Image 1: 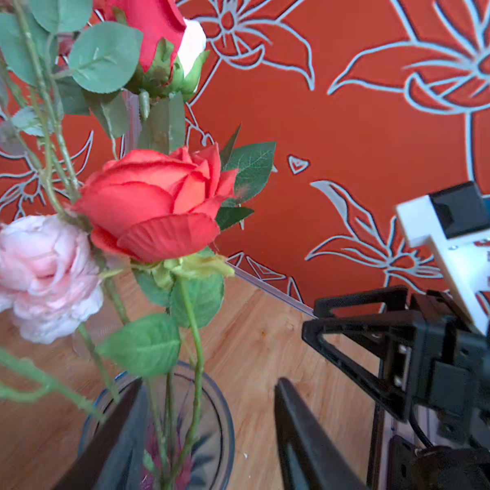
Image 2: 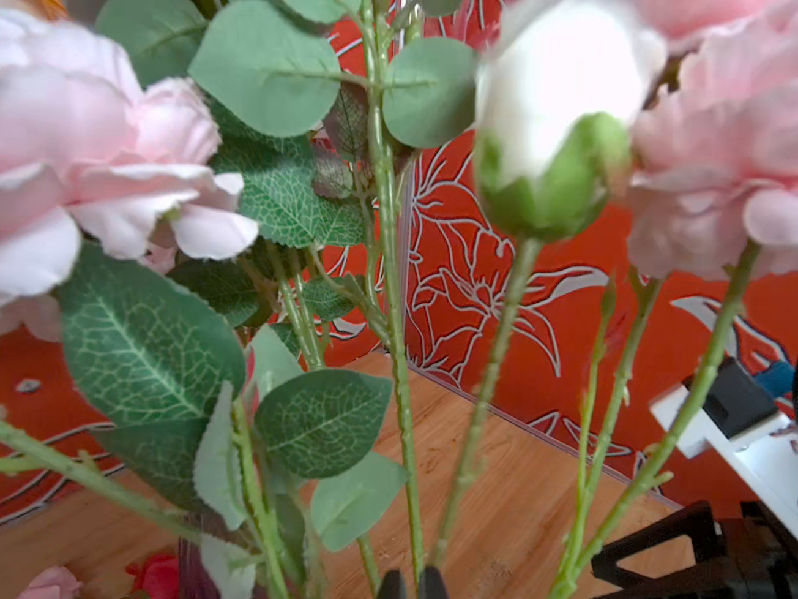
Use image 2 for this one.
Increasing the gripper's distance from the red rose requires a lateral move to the right.
